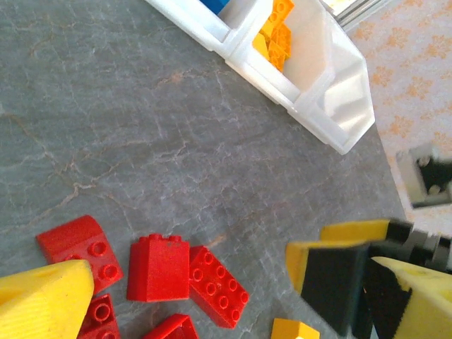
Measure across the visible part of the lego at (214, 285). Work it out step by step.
Real size ~ 3.5 cm
Edge pixels: (196, 303), (229, 272)
Size in pixels = sqrt((229 - 196)**2 + (303 - 272)**2) = 45 px
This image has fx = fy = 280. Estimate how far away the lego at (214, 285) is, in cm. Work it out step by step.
Depth = focal length * real size / size in pixels = 280 * 3.5 / 45 = 21.8 cm
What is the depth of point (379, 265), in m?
0.084
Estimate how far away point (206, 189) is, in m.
0.268
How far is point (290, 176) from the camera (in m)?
0.366
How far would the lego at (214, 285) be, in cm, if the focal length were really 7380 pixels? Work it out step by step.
Depth = focal length * real size / size in pixels = 7380 * 3.5 / 45 = 574.0 cm
